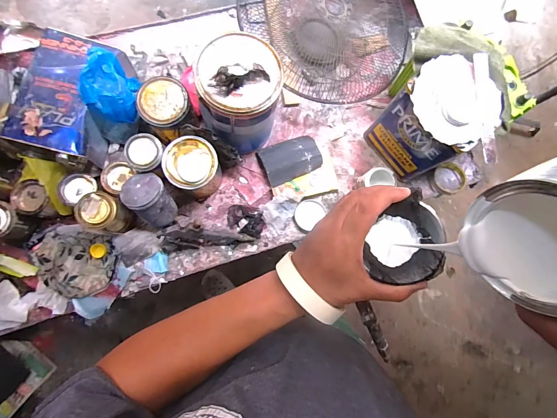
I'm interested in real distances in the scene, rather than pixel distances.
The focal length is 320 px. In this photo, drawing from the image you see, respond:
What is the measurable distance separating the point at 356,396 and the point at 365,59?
80.9 centimetres

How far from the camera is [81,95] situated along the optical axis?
61.7 cm

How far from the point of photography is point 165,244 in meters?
0.694

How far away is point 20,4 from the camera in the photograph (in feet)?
4.992

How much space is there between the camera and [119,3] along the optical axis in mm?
1532

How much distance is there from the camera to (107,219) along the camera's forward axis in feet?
1.990

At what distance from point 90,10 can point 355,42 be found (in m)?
1.417

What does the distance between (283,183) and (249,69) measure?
0.275 m

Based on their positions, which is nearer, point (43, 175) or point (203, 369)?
point (203, 369)

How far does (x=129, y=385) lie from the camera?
0.310 metres

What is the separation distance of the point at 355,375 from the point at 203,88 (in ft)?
1.635

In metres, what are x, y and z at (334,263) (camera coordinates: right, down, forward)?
(0.051, 0.050, 0.287)

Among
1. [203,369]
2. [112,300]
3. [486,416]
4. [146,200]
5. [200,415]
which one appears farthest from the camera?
[486,416]

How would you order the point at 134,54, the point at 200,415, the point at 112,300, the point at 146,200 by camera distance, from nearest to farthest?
1. the point at 200,415
2. the point at 146,200
3. the point at 112,300
4. the point at 134,54

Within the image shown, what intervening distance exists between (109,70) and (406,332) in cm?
153.1

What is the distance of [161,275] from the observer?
0.711 metres

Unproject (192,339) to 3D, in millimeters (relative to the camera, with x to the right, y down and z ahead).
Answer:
(-90, 136, 331)

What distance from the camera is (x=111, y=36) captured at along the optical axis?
778 millimetres

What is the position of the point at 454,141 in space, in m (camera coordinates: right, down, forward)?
(0.309, -0.118, 0.555)

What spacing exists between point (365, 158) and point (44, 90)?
719 mm

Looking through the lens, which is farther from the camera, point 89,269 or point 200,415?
point 89,269

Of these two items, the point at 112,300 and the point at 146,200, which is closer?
the point at 146,200

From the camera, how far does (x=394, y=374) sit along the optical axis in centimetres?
142.3
